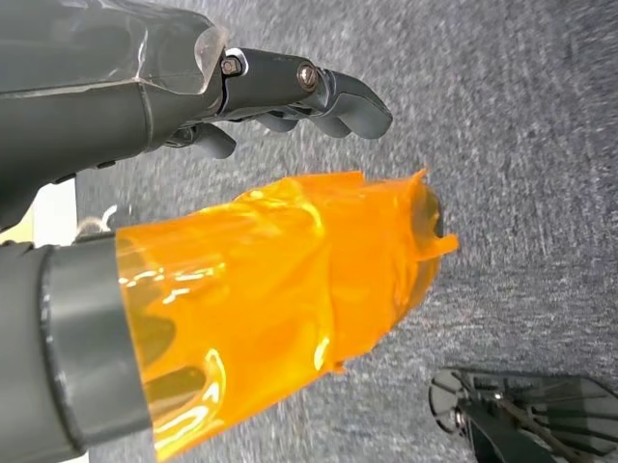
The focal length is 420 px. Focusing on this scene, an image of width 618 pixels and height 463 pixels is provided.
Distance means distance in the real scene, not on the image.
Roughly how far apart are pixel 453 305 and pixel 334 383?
251 millimetres

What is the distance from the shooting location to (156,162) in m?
0.987

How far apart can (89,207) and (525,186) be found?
107.8 cm

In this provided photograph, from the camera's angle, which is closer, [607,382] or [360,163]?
[607,382]

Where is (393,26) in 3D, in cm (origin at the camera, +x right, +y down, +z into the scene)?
(13.3, -32.7, 67.3)

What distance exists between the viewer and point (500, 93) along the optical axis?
590mm

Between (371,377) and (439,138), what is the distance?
39.2 centimetres

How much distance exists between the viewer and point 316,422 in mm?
741

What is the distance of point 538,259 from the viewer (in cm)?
56.2

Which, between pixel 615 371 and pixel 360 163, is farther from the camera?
pixel 360 163

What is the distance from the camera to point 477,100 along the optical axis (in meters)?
0.605

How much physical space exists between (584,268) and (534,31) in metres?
0.317

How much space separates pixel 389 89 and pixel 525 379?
1.510ft

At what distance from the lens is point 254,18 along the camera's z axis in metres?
0.828

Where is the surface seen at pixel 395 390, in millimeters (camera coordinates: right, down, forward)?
(135, 251, 662)

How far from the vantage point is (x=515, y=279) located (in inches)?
22.68

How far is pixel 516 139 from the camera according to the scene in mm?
579

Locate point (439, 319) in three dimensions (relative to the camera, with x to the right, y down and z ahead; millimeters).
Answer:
(192, 131, 628)

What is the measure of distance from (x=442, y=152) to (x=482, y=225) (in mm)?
121

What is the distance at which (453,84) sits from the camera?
2.046 ft
